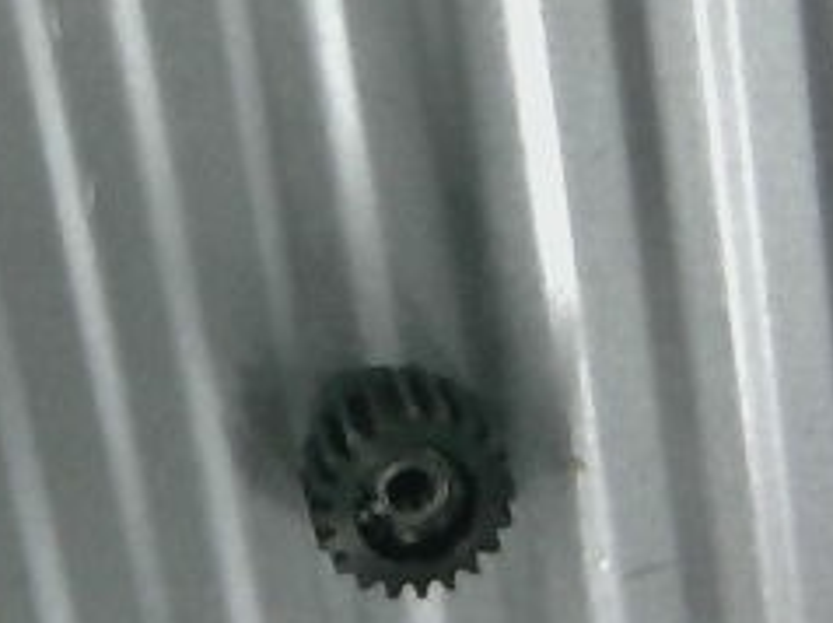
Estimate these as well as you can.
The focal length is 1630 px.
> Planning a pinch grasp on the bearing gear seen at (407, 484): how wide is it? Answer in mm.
22 millimetres.
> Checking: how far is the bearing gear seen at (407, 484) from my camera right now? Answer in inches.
6.8 inches.
